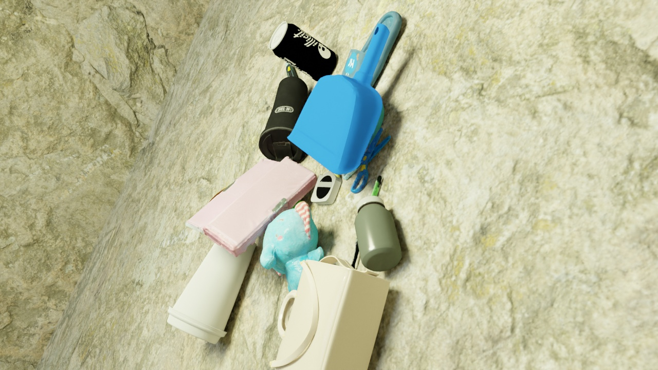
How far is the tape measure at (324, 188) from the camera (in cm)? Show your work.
Edges: (330, 171), (318, 204)
Real size across the line of sight ≈ 6.7 cm
Size in pixels = √((330 − 318)² + (204 − 171)²) = 35 px
Focal length ≈ 470 px
Distance = focal length × real size ÷ size in pixels = 470 × 6.7 ÷ 35 = 90.0 cm
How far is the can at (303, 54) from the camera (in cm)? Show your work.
Edges: (273, 32), (333, 72)
Real size across the line of sight ≈ 16.5 cm
Size in pixels = √((333 − 273)² + (72 − 32)²) = 72 px
Distance = focal length × real size ÷ size in pixels = 470 × 16.5 ÷ 72 = 107.7 cm
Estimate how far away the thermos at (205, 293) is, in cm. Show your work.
Edges: (221, 246), (191, 335)
Real size across the line of sight ≈ 20.1 cm
Size in pixels = √((221 − 191)² + (335 − 246)²) = 94 px
Distance = focal length × real size ÷ size in pixels = 470 × 20.1 ÷ 94 = 100.5 cm
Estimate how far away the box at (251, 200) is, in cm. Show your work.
Edges: (211, 239), (295, 161)
Real size across the line of sight ≈ 22.8 cm
Size in pixels = √((295 − 211)² + (239 − 161)²) = 115 px
Distance = focal length × real size ÷ size in pixels = 470 × 22.8 ÷ 115 = 93.2 cm
